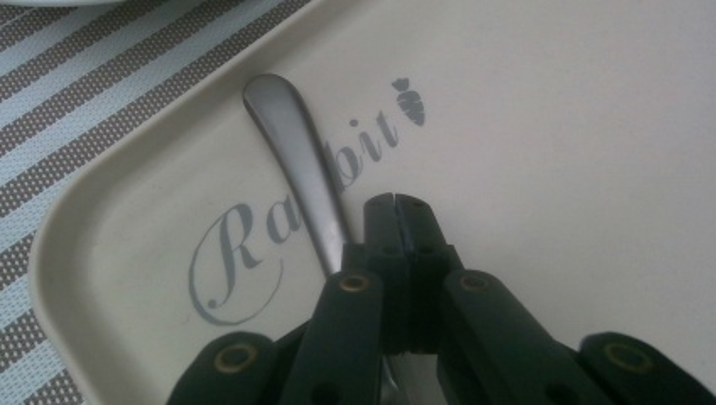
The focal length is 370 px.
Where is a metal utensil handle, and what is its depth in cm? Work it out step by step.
Position in the image: (296, 152)
Opposite edges: (287, 179), (325, 161)
Size in the image = sqrt((325 - 287)**2 + (179 - 161)**2) = 42 px
True size ~ 1.4 cm
Distance from the camera = focal length * true size / size in the image = 370 * 1.4 / 42 = 12.3 cm
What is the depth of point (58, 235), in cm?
10.8
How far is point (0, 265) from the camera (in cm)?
11.7
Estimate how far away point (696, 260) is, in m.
0.112
